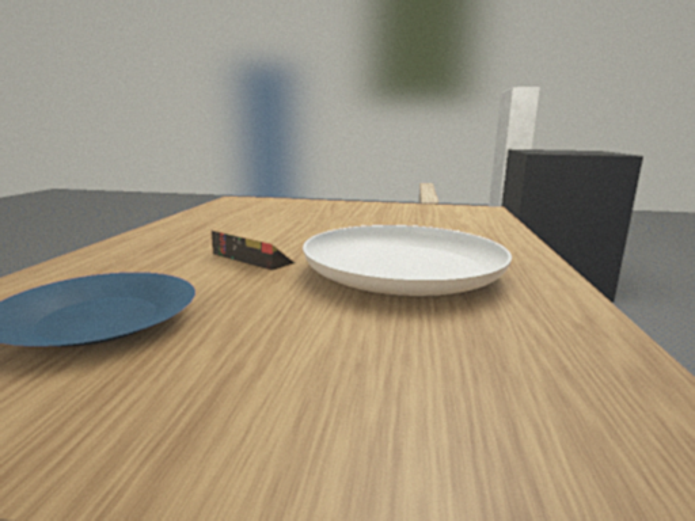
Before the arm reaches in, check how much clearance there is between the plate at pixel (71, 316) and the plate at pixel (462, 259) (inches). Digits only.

5.5

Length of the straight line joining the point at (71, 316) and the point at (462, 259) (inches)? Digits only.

19.2

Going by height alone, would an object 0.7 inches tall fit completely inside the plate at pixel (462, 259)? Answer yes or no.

yes

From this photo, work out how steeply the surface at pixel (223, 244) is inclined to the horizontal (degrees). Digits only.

90

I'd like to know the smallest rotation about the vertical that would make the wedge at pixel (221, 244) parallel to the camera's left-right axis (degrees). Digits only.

36

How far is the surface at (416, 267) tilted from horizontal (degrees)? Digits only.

0

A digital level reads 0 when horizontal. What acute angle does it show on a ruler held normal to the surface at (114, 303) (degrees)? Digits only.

89

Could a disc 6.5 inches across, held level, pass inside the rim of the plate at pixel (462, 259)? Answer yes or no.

yes

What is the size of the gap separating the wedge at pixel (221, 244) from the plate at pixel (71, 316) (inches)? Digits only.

5.0

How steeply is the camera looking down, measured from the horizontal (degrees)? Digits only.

17

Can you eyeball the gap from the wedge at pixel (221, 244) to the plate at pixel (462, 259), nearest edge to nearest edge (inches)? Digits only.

1.2

